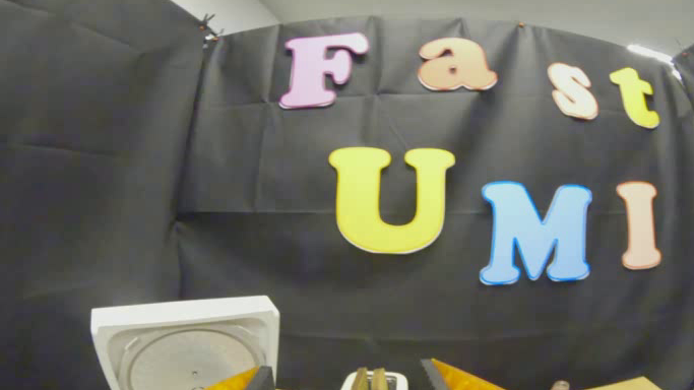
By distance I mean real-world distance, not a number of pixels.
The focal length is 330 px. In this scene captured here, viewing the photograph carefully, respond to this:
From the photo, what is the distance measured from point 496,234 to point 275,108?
83.3 centimetres

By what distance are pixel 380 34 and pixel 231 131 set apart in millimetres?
677

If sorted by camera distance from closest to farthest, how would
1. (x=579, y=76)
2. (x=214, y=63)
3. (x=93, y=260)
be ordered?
(x=93, y=260), (x=579, y=76), (x=214, y=63)

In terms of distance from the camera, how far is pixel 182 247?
100.0cm

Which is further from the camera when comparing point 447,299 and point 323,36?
point 323,36

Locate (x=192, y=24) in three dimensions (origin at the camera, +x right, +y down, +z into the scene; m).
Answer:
(-0.647, -0.852, 1.097)

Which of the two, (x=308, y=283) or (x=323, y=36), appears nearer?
(x=308, y=283)

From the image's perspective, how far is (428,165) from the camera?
913 millimetres

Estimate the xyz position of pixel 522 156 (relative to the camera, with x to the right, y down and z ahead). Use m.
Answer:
(0.530, -0.143, 0.876)

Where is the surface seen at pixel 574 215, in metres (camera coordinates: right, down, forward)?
(0.686, 0.051, 0.802)

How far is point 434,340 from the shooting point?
0.83 meters

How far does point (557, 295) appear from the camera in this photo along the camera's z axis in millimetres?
775

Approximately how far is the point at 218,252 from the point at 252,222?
163 mm

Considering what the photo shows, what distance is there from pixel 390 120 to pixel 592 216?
728 millimetres

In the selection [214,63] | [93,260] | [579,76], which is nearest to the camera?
[93,260]

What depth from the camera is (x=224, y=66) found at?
3.748 feet

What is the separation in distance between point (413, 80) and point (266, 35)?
647mm

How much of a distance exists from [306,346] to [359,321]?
195 millimetres

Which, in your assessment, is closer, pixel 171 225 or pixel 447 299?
pixel 447 299

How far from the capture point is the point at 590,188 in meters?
0.81

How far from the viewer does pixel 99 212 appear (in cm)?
74.0

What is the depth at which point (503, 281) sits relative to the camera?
821 millimetres

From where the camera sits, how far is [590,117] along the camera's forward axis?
2.779 feet
